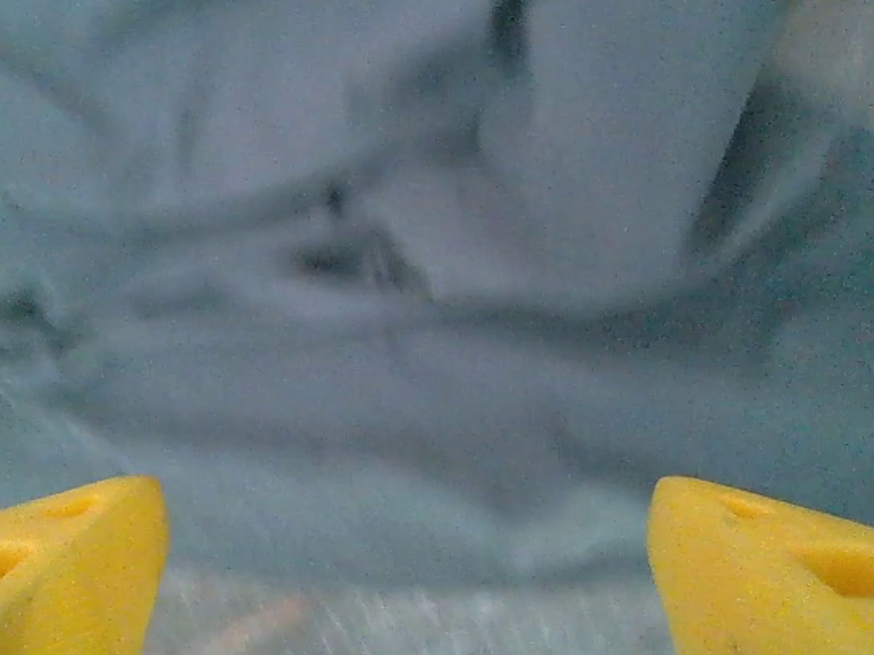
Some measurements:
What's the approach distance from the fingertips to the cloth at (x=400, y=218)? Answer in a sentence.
The forward offset of the cloth at (x=400, y=218) from the gripper's fingertips along the approach axis is 17.0 cm.
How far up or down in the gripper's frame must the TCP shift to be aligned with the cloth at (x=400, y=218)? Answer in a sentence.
The gripper's vertical error to the cloth at (x=400, y=218), expressed in its own frame, is 2.1 cm down.
